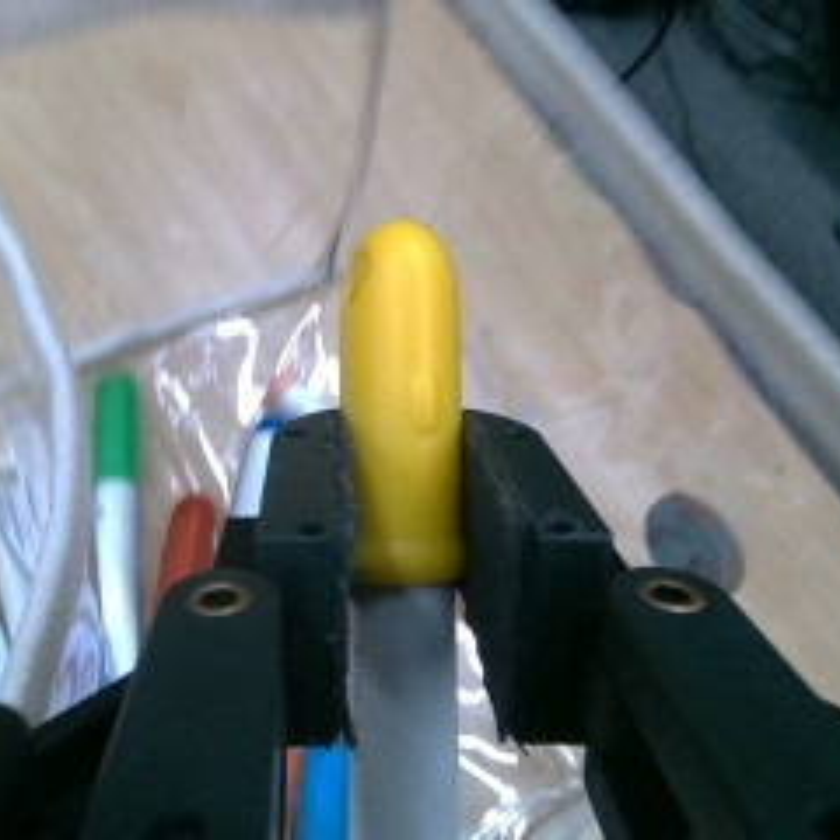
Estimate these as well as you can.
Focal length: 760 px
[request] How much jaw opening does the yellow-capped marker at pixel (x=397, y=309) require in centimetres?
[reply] 1.6 centimetres
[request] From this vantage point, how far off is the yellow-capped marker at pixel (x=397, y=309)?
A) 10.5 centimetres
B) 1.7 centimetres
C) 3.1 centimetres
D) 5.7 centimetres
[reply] A
